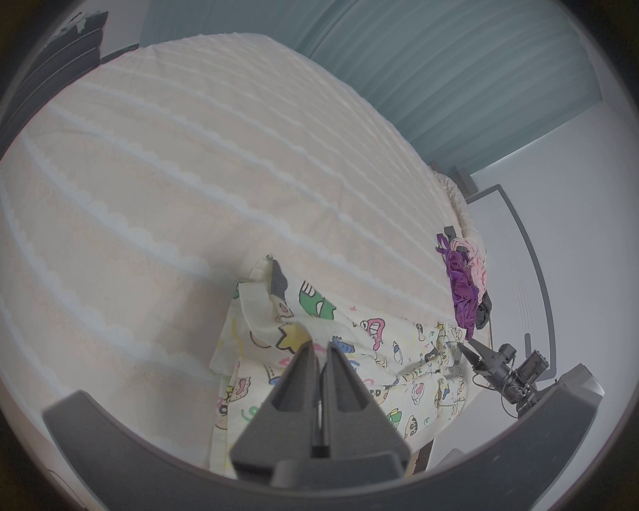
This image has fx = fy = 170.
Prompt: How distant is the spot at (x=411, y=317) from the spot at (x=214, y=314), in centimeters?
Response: Approx. 31 centimeters

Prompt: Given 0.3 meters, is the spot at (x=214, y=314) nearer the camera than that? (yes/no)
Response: Yes

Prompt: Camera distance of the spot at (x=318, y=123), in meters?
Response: Approx. 0.33 meters

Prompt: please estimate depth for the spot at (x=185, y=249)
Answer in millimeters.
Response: Approx. 127 millimeters

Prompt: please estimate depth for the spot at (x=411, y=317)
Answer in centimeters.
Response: Approx. 29 centimeters

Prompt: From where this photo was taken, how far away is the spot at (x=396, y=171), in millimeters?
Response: Approx. 512 millimeters

